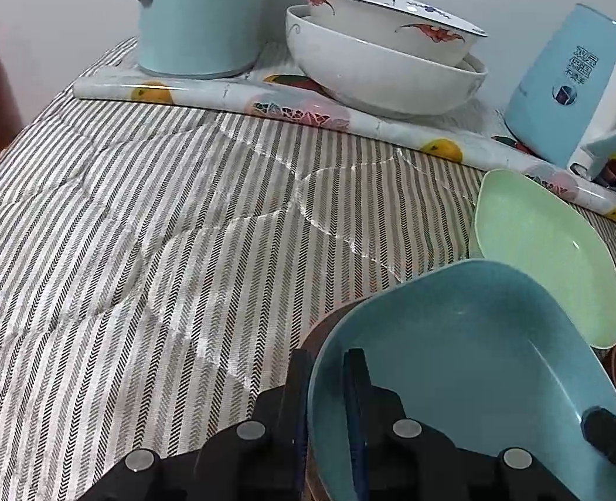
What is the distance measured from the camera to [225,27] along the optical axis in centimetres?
25.1

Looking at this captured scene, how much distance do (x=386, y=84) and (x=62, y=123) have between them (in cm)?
24.5

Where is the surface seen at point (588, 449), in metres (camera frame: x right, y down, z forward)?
(0.131, 0.092, 0.111)

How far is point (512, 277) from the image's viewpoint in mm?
146

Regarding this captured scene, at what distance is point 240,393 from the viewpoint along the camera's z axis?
0.138m

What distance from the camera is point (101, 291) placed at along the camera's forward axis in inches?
5.99

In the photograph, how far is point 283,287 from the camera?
17.4 centimetres

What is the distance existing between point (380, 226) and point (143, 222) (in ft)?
0.442

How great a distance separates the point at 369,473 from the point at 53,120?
30.8cm

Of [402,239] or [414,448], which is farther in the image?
[402,239]

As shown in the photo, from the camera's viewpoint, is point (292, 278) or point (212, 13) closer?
point (292, 278)

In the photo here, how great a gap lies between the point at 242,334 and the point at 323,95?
0.661 feet

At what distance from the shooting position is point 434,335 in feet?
0.471

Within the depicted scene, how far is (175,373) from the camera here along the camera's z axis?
13.7cm

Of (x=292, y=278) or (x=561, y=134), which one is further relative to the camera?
(x=561, y=134)

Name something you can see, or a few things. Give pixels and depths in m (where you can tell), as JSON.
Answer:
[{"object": "brown plate", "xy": [326, 331]}, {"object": "fruit-print mat", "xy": [191, 90], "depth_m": 0.240}]

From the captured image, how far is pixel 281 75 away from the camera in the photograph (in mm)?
303

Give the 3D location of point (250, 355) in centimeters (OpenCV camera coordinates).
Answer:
(-2.5, 4.5, 14.8)
